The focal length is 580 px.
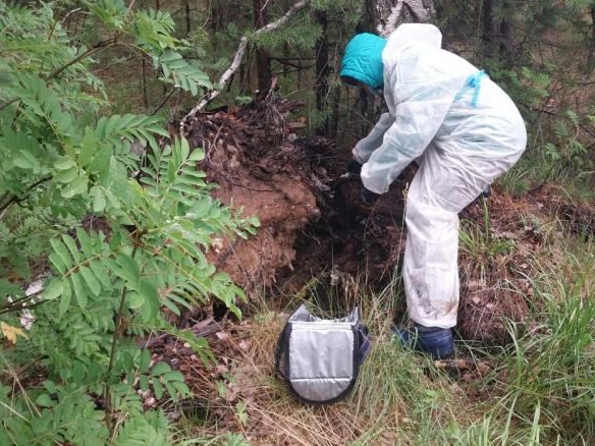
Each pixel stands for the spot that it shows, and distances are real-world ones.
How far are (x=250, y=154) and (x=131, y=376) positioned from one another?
2.19m

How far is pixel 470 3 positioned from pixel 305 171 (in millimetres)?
1965

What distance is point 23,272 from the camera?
2002 millimetres

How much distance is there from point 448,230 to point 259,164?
52.7 inches

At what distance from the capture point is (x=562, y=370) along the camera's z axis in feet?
9.35

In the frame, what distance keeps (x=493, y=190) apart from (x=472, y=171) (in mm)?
1047

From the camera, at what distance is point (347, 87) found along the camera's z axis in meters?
4.61

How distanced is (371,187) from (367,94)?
1068 millimetres

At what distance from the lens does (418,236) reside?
333 centimetres

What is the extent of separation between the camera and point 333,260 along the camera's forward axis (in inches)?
156

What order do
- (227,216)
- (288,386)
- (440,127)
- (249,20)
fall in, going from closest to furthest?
(227,216) → (288,386) → (440,127) → (249,20)

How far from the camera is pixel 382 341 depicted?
318cm

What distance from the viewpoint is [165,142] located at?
11.8ft

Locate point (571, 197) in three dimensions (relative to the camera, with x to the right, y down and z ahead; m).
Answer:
(2.08, -0.20, 4.39)

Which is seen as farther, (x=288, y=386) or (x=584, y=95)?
(x=584, y=95)

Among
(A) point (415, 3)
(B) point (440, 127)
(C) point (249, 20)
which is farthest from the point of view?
(C) point (249, 20)

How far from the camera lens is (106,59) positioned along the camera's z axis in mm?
5748

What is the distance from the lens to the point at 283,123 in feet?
13.4

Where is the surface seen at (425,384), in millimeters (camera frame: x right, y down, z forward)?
(665, 837, 3027)

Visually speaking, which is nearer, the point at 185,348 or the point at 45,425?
the point at 45,425

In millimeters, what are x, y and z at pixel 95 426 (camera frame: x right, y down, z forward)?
(-601, 604, 1764)

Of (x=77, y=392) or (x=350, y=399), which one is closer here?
(x=77, y=392)

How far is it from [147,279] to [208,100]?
244 cm
